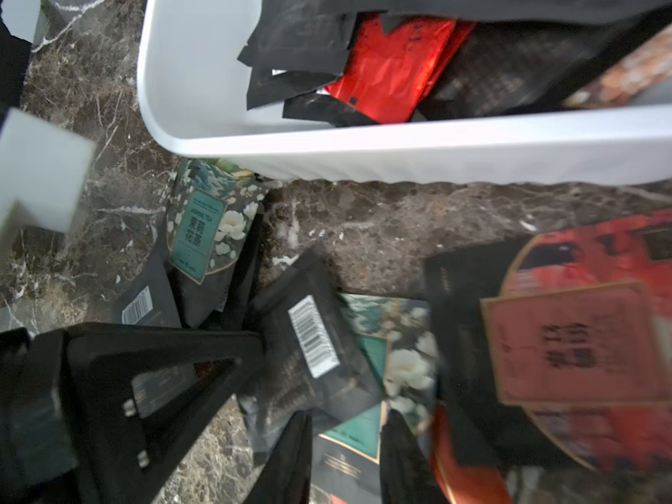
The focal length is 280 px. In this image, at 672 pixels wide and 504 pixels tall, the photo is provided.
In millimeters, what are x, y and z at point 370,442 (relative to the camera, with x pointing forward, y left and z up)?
(129, -16, -83)

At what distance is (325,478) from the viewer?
0.140 m

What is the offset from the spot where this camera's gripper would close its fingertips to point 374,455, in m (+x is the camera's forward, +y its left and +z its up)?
(0.034, -0.015, -0.034)

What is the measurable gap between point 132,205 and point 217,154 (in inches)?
7.45

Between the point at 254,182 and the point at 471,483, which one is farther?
the point at 254,182

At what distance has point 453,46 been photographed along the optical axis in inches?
4.24

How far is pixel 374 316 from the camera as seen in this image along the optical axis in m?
0.139

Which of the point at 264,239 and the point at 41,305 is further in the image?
the point at 41,305

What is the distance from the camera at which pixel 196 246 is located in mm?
176

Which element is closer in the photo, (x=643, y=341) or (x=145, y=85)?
(x=643, y=341)

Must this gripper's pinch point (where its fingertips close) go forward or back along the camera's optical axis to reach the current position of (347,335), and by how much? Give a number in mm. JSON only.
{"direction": "forward", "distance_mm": 50}

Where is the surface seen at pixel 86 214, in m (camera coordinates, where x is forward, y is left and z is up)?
(0.278, 0.241, 0.034)

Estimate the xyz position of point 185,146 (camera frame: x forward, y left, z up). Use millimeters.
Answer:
(114, 59, 39)

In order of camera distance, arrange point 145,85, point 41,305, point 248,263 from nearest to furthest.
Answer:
point 145,85 → point 248,263 → point 41,305

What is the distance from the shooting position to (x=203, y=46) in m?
0.155

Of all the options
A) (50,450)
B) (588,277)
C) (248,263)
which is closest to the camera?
(50,450)

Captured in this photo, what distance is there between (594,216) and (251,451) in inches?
7.81

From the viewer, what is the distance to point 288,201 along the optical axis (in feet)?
0.562

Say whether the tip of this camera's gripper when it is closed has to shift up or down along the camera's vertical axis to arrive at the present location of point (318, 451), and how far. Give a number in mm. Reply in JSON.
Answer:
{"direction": "down", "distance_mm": 43}

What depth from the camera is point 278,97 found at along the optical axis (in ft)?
0.513

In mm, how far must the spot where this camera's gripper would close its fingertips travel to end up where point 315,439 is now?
65

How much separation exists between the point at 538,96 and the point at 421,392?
0.117 m

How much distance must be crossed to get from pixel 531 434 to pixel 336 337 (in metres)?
0.088

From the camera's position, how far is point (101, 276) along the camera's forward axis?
255 millimetres

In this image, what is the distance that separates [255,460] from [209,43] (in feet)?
0.716

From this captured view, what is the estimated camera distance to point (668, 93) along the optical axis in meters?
0.094

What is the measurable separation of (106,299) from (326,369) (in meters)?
0.219
